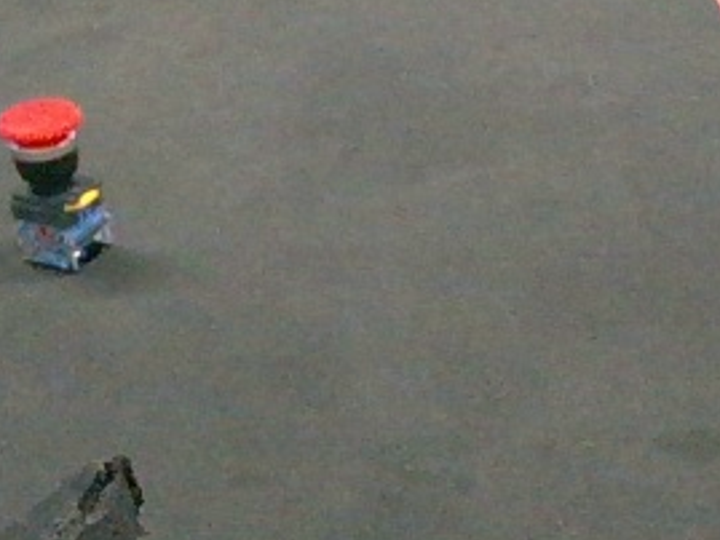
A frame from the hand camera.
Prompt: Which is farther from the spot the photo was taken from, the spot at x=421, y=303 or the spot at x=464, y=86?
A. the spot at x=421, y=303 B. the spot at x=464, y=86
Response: B

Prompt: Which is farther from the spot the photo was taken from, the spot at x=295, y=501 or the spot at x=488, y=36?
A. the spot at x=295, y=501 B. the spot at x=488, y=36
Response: B

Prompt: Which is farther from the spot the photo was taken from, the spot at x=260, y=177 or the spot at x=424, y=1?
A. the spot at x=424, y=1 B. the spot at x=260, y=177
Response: A

